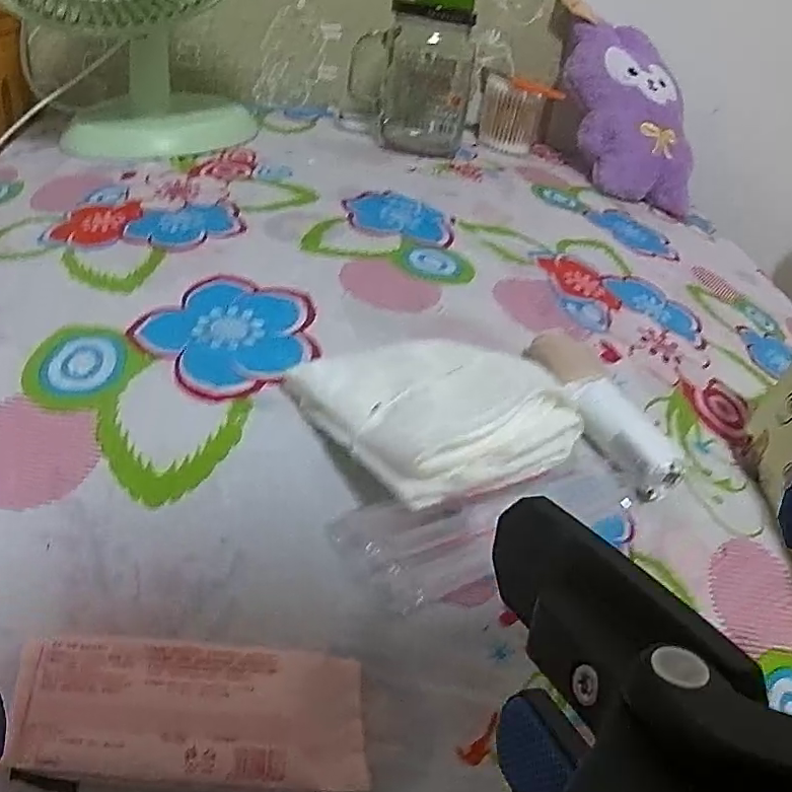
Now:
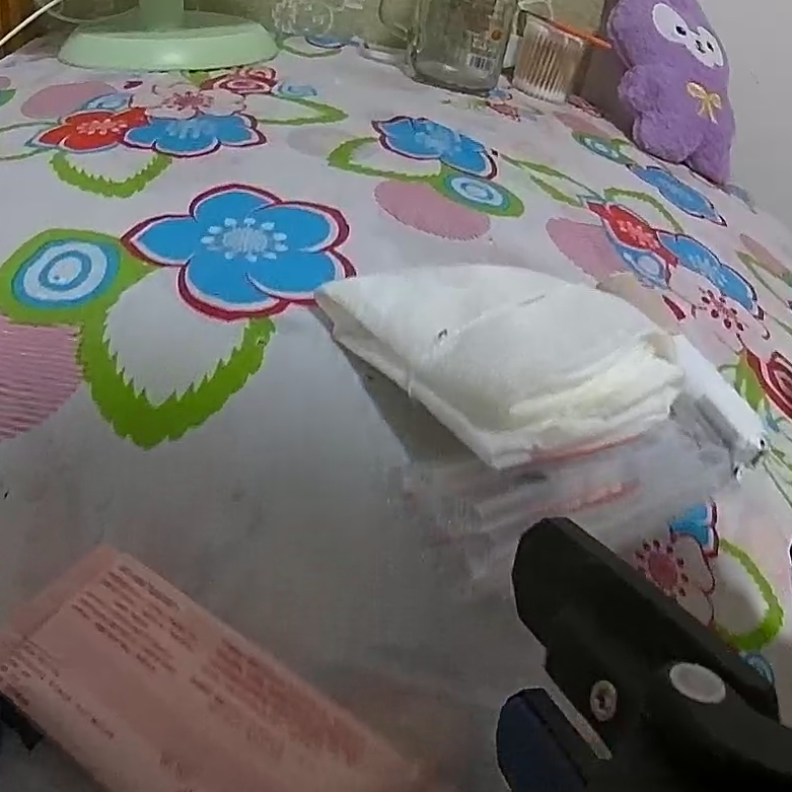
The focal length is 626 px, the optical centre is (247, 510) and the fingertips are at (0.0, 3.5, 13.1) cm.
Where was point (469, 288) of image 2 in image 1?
[400, 366]
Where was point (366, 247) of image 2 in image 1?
[329, 328]
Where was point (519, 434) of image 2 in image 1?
[433, 482]
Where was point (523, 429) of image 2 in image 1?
[436, 478]
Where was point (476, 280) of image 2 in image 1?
[407, 358]
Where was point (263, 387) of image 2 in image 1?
[242, 456]
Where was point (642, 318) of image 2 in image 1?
[543, 377]
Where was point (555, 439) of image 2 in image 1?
[460, 484]
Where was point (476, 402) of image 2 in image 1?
[398, 459]
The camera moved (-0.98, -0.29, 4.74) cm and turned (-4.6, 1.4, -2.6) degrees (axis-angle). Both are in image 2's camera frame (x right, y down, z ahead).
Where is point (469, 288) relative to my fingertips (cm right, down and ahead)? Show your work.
Match in image 1: (400, 366)
Lens distortion: too large to triangulate
Depth by eye: about 15.9 cm
Right of the camera: about 6.2 cm
Down from the camera: about -6.2 cm
Offset = (right, down, depth) - fingertips = (6.2, -6.2, 15.9) - (0.0, 3.5, 13.1) = (6.2, -9.7, 2.8) cm
Between the fingers? no
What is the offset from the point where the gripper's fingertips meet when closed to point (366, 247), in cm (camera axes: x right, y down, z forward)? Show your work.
Match in image 1: (329, 328)
Lens distortion: too large to triangulate
Depth by eye: about 21.9 cm
Right of the camera: about 4.5 cm
Down from the camera: about -9.9 cm
Offset = (right, down, depth) - fingertips = (4.5, -9.9, 21.9) - (0.0, 3.5, 13.1) = (4.5, -13.4, 8.8) cm
Between the fingers? no
